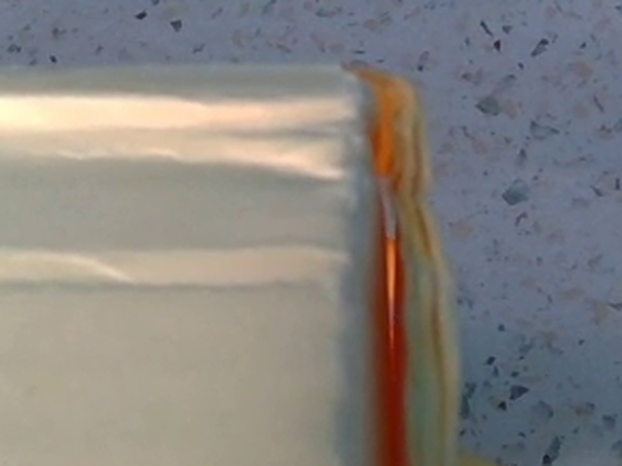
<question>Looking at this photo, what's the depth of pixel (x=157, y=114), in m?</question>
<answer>In this image, the depth of pixel (x=157, y=114) is roughly 0.146 m.</answer>
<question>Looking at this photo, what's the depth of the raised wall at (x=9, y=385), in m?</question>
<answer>In this image, the depth of the raised wall at (x=9, y=385) is roughly 0.120 m.</answer>
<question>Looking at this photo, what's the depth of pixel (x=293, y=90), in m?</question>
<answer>In this image, the depth of pixel (x=293, y=90) is roughly 0.149 m.</answer>
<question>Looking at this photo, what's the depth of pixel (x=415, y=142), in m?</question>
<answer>In this image, the depth of pixel (x=415, y=142) is roughly 0.152 m.</answer>
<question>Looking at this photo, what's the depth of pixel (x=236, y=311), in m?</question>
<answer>In this image, the depth of pixel (x=236, y=311) is roughly 0.122 m.</answer>
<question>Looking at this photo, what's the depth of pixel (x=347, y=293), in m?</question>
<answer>In this image, the depth of pixel (x=347, y=293) is roughly 0.124 m.</answer>
